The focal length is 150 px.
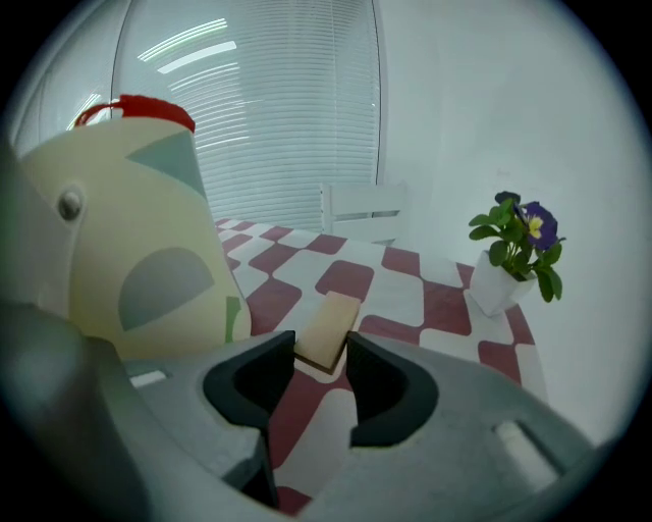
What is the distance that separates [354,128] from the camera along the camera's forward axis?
17.06 inches

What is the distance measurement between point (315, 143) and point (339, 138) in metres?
0.086

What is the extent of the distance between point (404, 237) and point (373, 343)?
2.167ft

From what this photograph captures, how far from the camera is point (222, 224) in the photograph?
44.1 centimetres

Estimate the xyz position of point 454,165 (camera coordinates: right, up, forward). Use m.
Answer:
(0.473, 0.339, 0.409)

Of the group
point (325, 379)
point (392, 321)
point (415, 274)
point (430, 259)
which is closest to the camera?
point (325, 379)

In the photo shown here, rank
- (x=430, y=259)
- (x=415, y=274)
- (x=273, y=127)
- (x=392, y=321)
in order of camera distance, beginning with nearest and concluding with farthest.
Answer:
(x=392, y=321) < (x=415, y=274) < (x=430, y=259) < (x=273, y=127)

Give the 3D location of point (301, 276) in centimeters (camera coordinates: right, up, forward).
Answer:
(-3.5, -2.7, 22.4)

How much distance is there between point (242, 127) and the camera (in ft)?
1.244

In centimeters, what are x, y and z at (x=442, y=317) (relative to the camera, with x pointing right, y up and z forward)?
(13.9, -6.9, 14.9)

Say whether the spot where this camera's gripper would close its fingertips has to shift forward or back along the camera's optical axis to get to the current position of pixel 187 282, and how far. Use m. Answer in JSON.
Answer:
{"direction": "back", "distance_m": 0.029}

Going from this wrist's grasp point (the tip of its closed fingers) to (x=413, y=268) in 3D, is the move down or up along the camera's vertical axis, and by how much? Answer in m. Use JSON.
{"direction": "up", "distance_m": 0.037}

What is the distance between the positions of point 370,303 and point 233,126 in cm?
63.4

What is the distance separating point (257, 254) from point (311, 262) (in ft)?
0.370

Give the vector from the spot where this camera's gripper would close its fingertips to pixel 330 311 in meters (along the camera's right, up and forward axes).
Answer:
(0.012, 0.010, 0.015)

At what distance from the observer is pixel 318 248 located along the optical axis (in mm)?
291

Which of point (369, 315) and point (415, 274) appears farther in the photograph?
point (415, 274)

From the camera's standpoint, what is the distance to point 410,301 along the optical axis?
17.5 centimetres

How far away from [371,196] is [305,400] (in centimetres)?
56.7

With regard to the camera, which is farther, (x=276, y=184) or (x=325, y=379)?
(x=276, y=184)

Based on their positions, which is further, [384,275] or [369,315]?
[384,275]

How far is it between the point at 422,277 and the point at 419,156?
544 mm

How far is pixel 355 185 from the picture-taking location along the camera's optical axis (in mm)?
489

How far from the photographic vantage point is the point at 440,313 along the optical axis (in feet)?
0.505

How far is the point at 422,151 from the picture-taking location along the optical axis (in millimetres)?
463

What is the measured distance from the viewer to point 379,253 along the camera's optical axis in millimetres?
266

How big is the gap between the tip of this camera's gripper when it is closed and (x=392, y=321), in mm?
95
